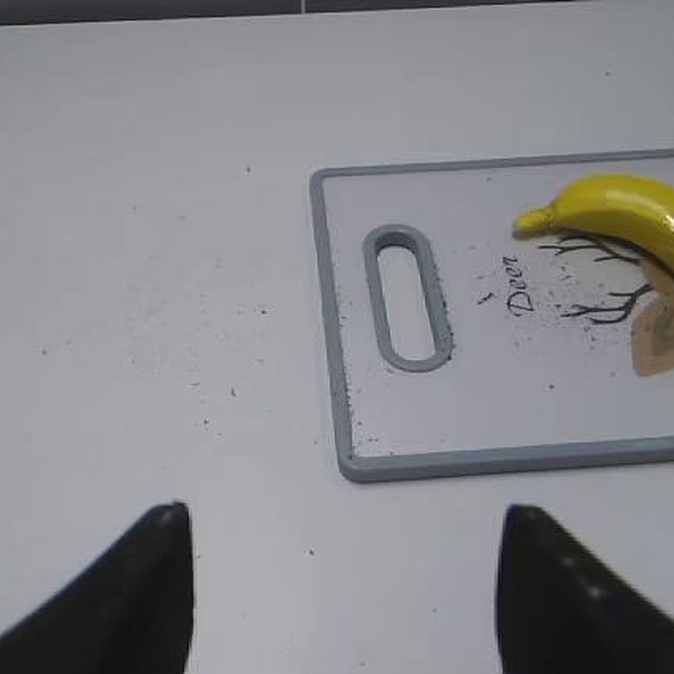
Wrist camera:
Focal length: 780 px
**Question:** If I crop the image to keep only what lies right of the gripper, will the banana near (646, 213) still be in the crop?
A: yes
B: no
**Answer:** A

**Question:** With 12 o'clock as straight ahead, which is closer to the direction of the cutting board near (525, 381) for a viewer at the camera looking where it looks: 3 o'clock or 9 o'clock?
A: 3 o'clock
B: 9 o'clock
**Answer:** A

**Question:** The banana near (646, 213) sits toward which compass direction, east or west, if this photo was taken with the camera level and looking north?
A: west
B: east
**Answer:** B

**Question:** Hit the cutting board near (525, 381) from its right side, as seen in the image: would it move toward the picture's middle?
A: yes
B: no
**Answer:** A

